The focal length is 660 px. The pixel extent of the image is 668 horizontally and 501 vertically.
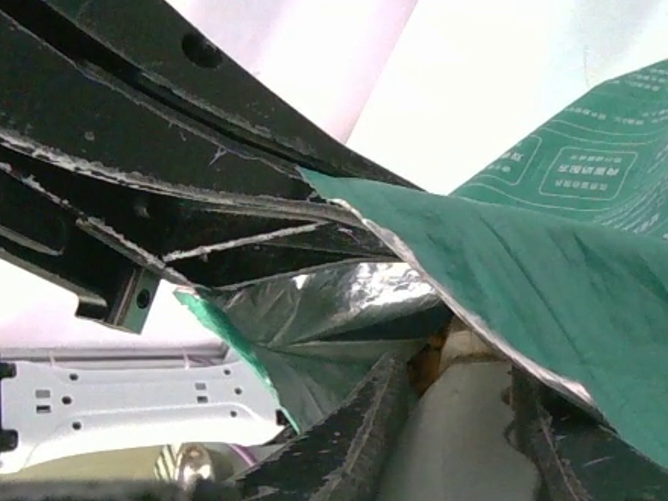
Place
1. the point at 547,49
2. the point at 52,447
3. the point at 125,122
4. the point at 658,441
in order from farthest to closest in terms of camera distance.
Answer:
the point at 547,49, the point at 52,447, the point at 125,122, the point at 658,441

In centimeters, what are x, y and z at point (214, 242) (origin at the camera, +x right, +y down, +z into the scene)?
(-3.1, -0.2, 18.4)

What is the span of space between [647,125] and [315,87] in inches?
22.95

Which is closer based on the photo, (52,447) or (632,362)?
(632,362)

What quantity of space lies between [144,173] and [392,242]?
6.1 centimetres

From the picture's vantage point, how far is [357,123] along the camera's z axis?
819 millimetres

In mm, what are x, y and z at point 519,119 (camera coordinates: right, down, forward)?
(162, -115, 559)

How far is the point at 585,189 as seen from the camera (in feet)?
0.677

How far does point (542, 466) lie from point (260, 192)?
101 mm

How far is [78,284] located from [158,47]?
6.8 centimetres

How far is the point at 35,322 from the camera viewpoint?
812 millimetres

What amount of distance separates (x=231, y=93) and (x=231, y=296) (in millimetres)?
61

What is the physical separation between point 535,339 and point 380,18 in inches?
27.12

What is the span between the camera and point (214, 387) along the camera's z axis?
0.540 metres

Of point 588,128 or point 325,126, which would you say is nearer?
point 588,128

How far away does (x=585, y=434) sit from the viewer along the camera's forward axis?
8.7 cm

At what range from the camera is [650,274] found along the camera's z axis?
108 millimetres

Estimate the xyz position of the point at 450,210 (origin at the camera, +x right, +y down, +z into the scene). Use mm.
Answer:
(22, -7, 120)

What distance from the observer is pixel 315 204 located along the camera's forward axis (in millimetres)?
165

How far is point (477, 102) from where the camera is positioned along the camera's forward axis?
60.7cm

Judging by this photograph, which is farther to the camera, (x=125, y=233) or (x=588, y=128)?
(x=588, y=128)

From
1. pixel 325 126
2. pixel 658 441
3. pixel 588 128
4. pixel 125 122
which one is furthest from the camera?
pixel 325 126

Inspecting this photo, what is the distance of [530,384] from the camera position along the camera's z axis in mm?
112
